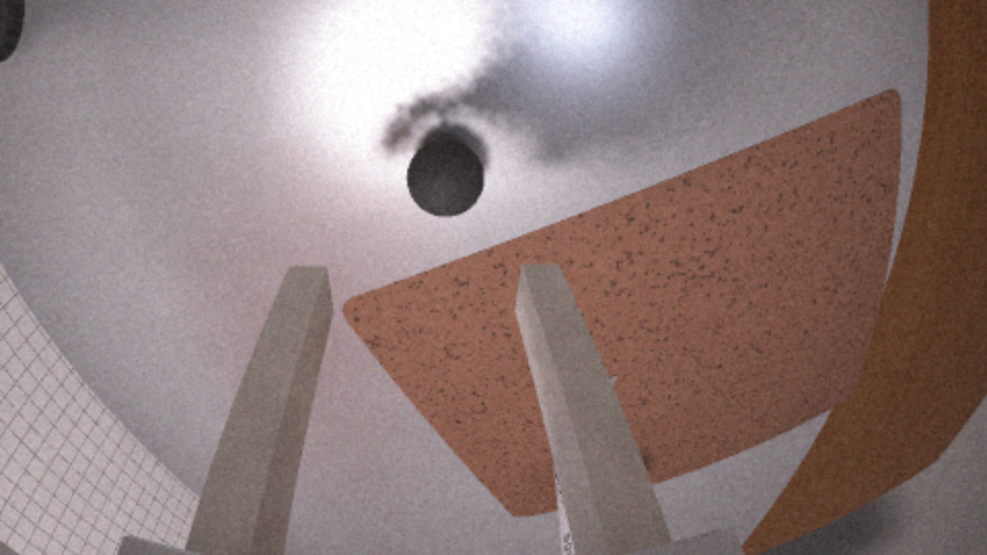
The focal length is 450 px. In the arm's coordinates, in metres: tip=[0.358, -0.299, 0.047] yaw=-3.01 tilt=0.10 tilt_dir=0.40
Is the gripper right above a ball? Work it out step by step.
Ball: at (445, 177)
Spot straight below the gripper: (438, 196)
Gap right in the picture ≈ 0.002 m
Gap up in the picture ≈ 0.009 m
Picture right, in the arm's axes = (cos(yaw), sin(yaw)) = (cos(-3.01), sin(-3.01)) = (-0.991, -0.131)
Picture up, in the arm's axes = (-sin(yaw), cos(yaw)) = (0.131, -0.991)
Move = gap right × picture right + gap up × picture up = 0.002 × (-0.991, -0.131) + 0.009 × (0.131, -0.991) = (-0.001, -0.009) m
New position = tip + move = (0.358, -0.299) + (-0.001, -0.009) = (0.357, -0.308) m
Length of the move = √((-0.001)² + (-0.009)²) = 0.009 m
Lined up (within 0.02 m)? 0.009 < 0.02, so yes
